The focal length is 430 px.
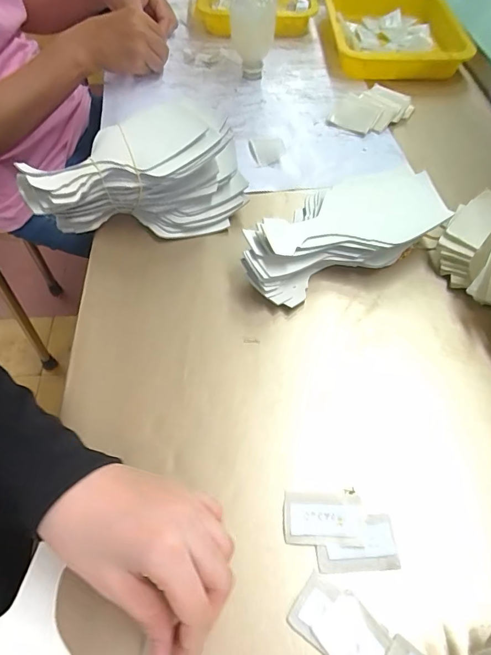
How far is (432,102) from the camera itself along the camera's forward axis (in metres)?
0.588

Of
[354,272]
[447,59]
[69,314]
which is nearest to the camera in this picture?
[354,272]

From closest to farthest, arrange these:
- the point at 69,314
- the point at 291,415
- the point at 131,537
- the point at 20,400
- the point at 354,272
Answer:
the point at 131,537
the point at 20,400
the point at 291,415
the point at 354,272
the point at 69,314

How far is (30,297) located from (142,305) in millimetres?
938

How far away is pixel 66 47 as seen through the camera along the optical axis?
0.571m

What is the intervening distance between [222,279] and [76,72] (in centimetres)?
39.1

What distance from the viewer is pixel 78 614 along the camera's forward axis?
0.269 m

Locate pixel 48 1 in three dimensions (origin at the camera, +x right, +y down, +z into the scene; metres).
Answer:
(-0.337, -0.558, 0.734)

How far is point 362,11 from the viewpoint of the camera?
2.244 ft

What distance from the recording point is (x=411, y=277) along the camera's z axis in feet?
1.377

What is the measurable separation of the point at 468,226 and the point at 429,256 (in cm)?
4.8

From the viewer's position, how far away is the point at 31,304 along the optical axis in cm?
121.4

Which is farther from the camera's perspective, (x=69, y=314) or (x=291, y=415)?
(x=69, y=314)

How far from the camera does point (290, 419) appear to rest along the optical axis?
0.342 metres

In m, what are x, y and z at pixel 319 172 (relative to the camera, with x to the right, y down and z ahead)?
(0.086, -0.181, 0.501)

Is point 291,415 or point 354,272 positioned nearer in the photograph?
point 291,415

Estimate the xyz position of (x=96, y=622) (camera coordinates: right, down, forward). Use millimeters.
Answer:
(-93, 185, 268)

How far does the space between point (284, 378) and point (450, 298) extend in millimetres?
182

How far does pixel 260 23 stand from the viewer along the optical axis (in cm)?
57.9

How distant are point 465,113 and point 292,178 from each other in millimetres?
283

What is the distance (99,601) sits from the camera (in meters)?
0.274

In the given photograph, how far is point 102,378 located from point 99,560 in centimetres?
16.2

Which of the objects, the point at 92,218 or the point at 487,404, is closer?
the point at 487,404
